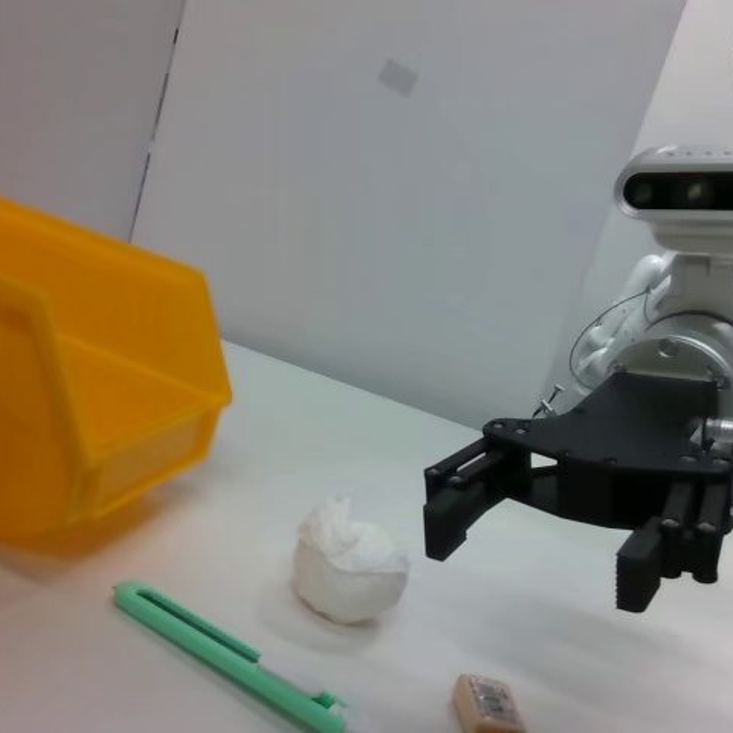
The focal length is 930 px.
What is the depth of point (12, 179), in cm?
66.8
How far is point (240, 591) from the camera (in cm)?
43.4
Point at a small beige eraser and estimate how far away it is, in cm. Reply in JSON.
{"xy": [497, 706], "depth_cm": 38.0}
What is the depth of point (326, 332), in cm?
85.9
